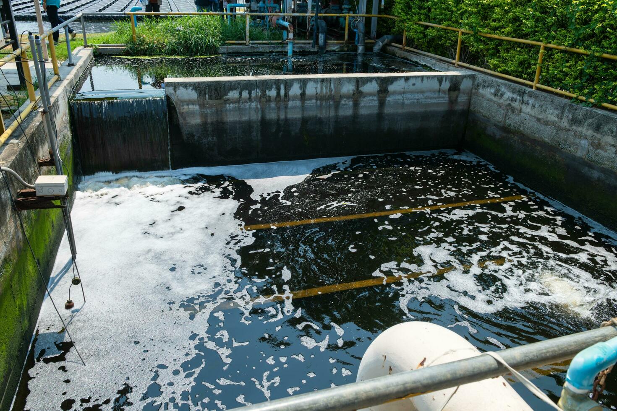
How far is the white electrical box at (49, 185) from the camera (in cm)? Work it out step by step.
Endpoints: (34, 185), (68, 185)
Physical size ≈ 35.6 cm
Apparent size = 68 − 34 = 34 px
Focal length ≈ 470 px
Depth = focal length × physical size / apparent size = 470 × 35.6 / 34 = 492.1 cm
